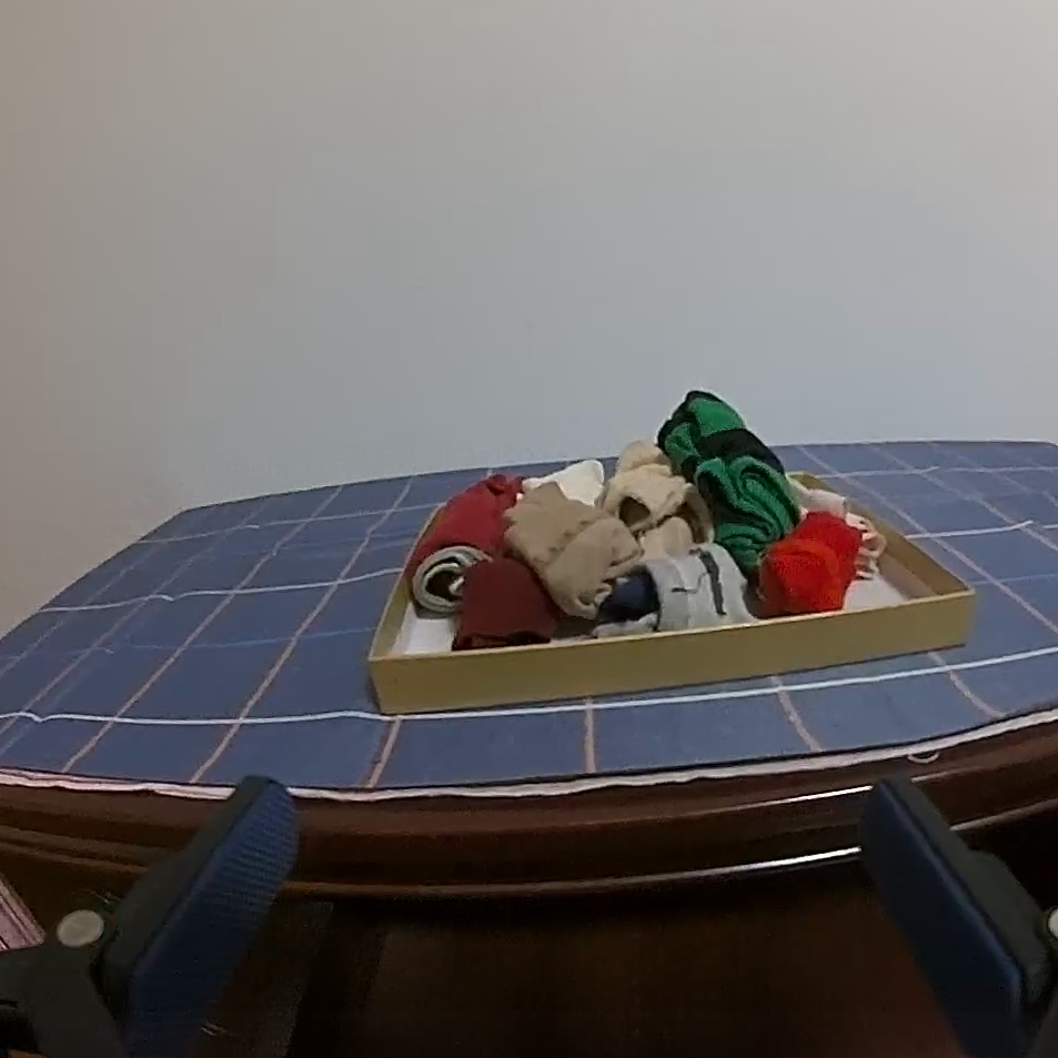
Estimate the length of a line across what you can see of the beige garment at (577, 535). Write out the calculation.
True span ~ 4.8 cm
Edges: (539, 576), (599, 512)
Span in the image = sqrt((599 - 539)**2 + (576 - 512)**2) = 88 px
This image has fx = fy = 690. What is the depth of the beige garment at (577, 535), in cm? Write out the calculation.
Depth = focal length * true span / span in the image = 690 * 4.8 / 88 = 37.6 cm
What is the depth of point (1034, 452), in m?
0.717
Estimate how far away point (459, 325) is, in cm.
72.0
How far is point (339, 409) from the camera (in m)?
0.752
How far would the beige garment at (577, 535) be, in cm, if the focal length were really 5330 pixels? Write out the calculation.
Depth = focal length * true span / span in the image = 5330 * 4.8 / 88 = 290.7 cm
